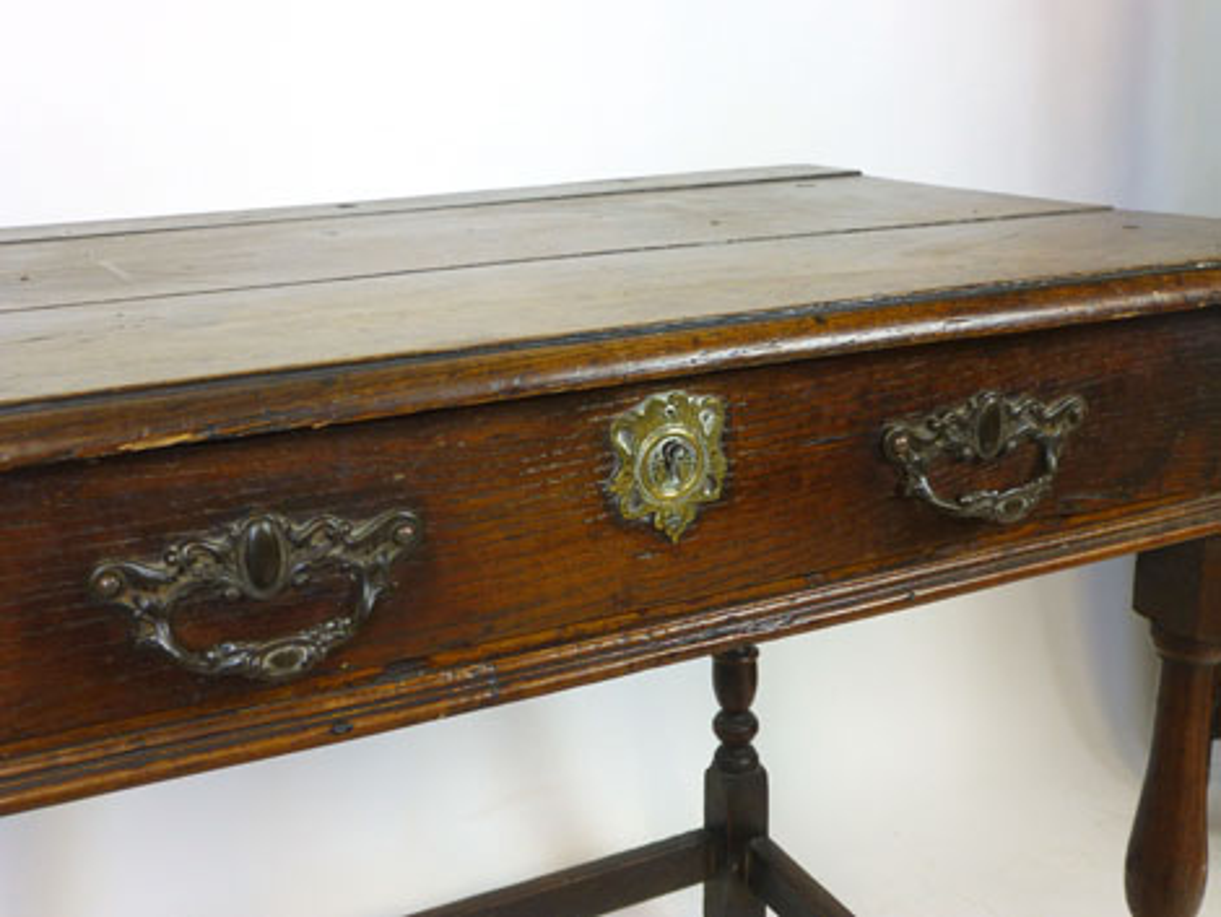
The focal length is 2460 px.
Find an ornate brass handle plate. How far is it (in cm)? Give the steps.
Pixel: (258, 577)
Edges: (94, 596), (416, 541)
Apparent span = √((416 - 94)² + (596 - 541)²) = 327 px
Real span ≈ 11.5 cm
Depth = focal length · real span / apparent span = 2460 · 11.5 / 327 = 86.5 cm
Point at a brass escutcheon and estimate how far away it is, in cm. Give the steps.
Pixel: (668, 458)
Edges: (653, 526), (687, 396)
Apparent span = √((687 - 653)² + (526 - 396)²) = 134 px
Real span ≈ 5.1 cm
Depth = focal length · real span / apparent span = 2460 · 5.1 / 134 = 93.6 cm
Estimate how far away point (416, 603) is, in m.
0.91
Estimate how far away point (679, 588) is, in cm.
96.0
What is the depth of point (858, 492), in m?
0.98
